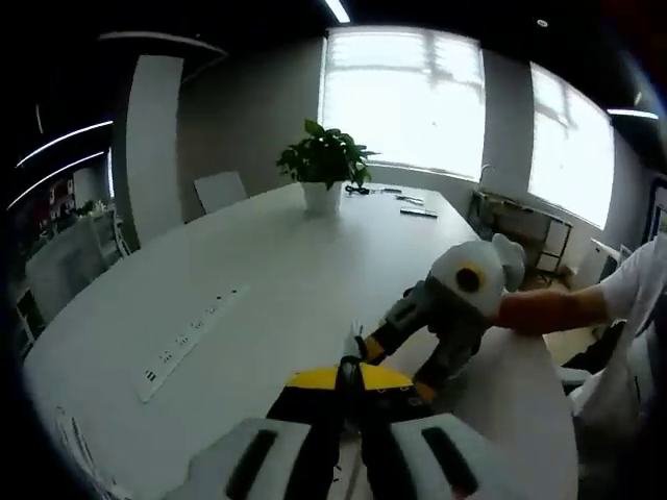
What's the depth of point (x=500, y=398) in this frame, in cm? Leave out the unit. 18.7
Give me the range from the camera to point (x=413, y=343). In cm, please. Leave out the unit. 29.1
Give the depth of point (x=400, y=166) relative to the camera. In cm, please. Leave out the unit. 202.0
How far off is point (x=205, y=173) from whoever took this picture, in cm? Leave out the unit. 245.1
How far does point (x=500, y=398) sit from point (x=205, y=173), in cm? Leave out the unit. 340.5
